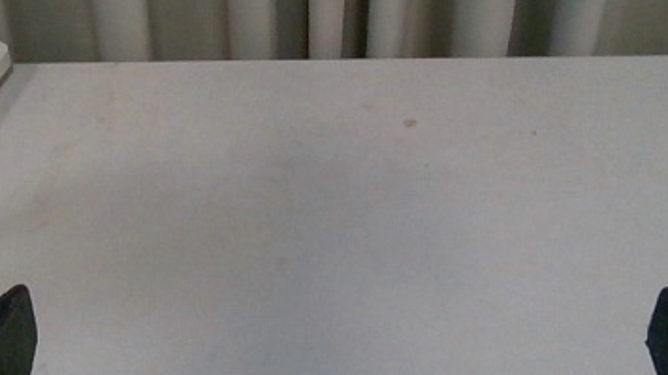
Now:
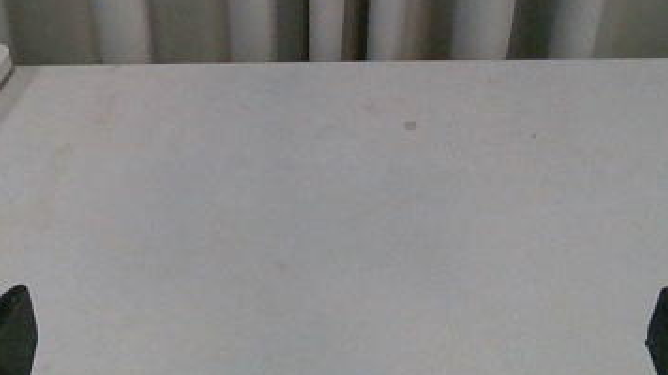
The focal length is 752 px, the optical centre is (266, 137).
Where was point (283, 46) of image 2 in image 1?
[283, 43]
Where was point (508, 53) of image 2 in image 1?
[509, 51]
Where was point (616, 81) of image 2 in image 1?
[617, 79]
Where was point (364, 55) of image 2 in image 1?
[363, 52]
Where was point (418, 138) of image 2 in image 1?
[418, 136]
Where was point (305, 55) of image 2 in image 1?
[305, 52]
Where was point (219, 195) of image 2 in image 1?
[218, 192]
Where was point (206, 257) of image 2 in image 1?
[204, 255]
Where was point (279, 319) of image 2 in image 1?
[278, 317]
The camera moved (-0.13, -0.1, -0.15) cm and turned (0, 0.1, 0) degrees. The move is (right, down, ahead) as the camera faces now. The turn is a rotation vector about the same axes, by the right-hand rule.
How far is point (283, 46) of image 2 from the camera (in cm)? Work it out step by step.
Same point in image 1: (283, 43)
Lens distortion: small
Without the rotation = (283, 43) rotated by (0, -0.1, 0) degrees = (282, 43)
Shift in y = 43 − 46 = -3 px, too small to triangulate
Depth ≈ 62.8 cm
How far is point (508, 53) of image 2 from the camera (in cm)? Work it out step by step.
Same point in image 1: (509, 51)
Lens distortion: small
Without the rotation = (509, 51) rotated by (0, -0.1, 0) degrees = (508, 51)
Shift in y = 51 − 53 = -2 px, too small to triangulate
Depth ≈ 61.9 cm
